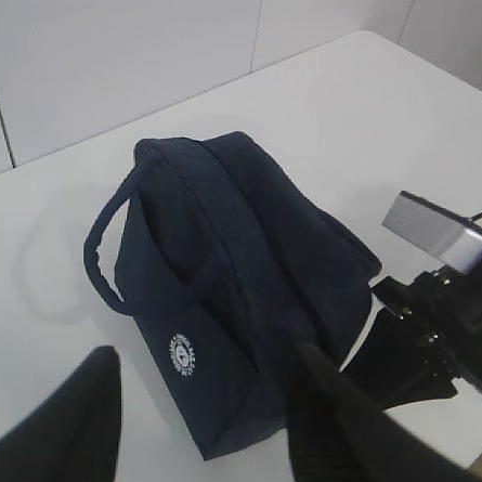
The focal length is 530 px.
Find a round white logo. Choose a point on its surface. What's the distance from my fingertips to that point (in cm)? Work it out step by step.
Where the fingertips would meet: pixel (205, 382), depth ≈ 12.0 cm
Round white logo: pixel (181, 351), depth ≈ 41.7 cm
Ahead = object depth - fingertip depth = 41.7 - 12.0 = 29.7 cm
Right of the fingertips ≈ -1.3 cm
Down from the fingertips ≈ 5.4 cm
Straight-line distance = sqrt(ahead^2 + right^2 + down^2) = sqrt(29.7^2 + (-1.3)^2 + 5.4^2) = 30.2 cm
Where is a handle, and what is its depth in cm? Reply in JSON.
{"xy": [218, 262], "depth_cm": 34.3}
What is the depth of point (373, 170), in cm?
71.8
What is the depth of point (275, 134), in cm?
75.4
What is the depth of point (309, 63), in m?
0.879
